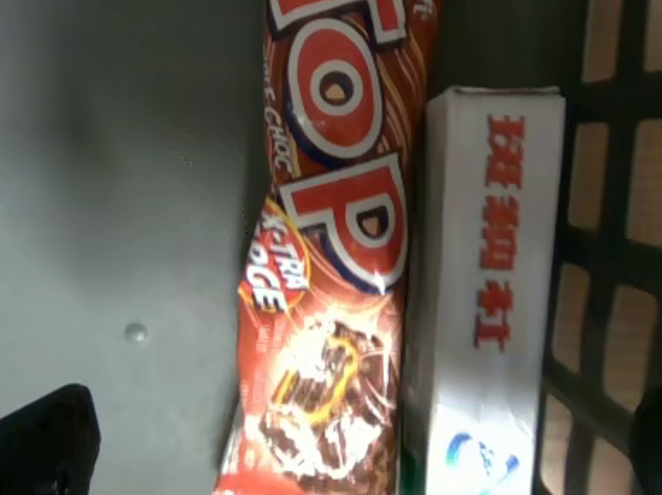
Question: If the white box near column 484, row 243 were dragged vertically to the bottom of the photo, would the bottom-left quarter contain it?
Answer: no

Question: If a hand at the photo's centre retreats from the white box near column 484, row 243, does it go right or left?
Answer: left

